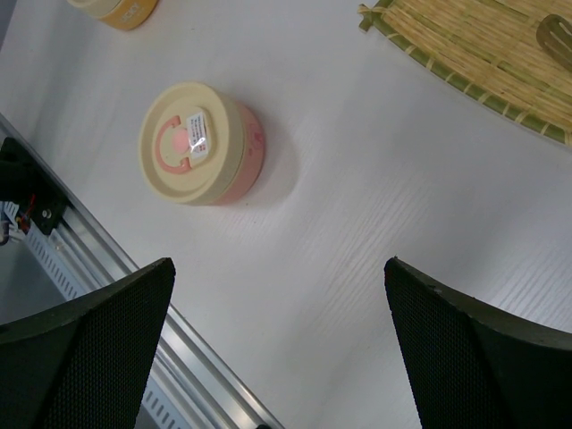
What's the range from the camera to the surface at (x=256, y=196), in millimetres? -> Roughly 363 millimeters.
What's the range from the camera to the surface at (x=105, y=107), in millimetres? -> Roughly 481 millimeters.
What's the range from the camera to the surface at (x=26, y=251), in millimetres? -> Roughly 564 millimeters.
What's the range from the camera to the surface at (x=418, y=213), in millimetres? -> Roughly 289 millimeters.
